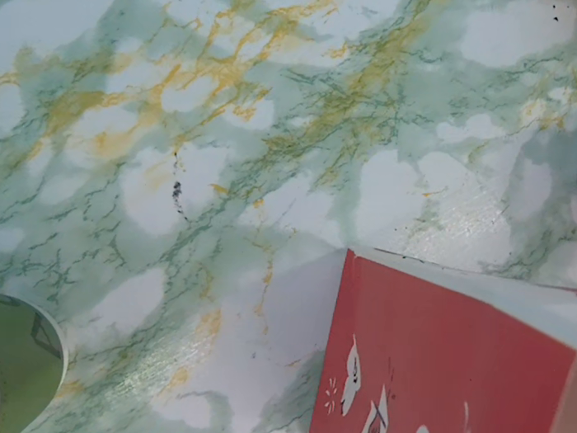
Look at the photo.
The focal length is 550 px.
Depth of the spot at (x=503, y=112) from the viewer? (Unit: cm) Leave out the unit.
33.7
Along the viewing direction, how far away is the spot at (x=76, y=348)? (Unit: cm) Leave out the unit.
33.9
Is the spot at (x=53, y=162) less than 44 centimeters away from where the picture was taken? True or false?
true
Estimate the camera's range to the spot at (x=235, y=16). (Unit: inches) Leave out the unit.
13.6
